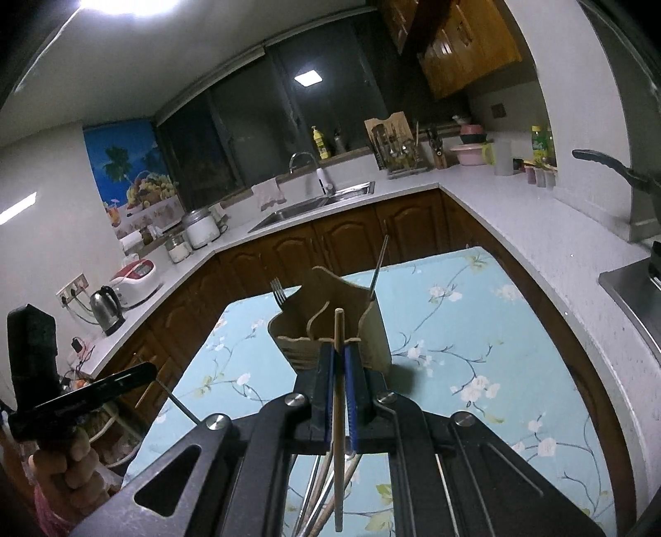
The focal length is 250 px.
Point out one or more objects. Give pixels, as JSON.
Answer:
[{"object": "wooden chopstick", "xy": [339, 397]}]

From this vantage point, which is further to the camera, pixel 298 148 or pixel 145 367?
pixel 298 148

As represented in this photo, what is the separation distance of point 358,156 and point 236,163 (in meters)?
1.09

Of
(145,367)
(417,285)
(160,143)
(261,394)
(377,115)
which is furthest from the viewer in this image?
(160,143)

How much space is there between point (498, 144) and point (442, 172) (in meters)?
0.49

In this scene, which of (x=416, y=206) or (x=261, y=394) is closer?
(x=261, y=394)

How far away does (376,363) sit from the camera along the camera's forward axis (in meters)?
0.33

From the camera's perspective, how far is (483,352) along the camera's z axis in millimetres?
338

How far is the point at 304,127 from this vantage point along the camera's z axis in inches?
67.35

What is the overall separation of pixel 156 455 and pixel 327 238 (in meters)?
1.28

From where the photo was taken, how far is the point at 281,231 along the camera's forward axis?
56.29 inches

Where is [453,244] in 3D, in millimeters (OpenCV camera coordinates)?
(611, -204, 1216)

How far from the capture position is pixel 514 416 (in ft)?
0.76

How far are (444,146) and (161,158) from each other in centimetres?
249.9

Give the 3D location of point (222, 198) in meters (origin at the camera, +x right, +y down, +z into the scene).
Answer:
(-1.050, -0.786, 2.094)

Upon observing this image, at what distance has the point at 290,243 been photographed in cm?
146.2

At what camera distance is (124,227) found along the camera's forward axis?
1.45 metres

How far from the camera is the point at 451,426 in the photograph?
0.06 meters
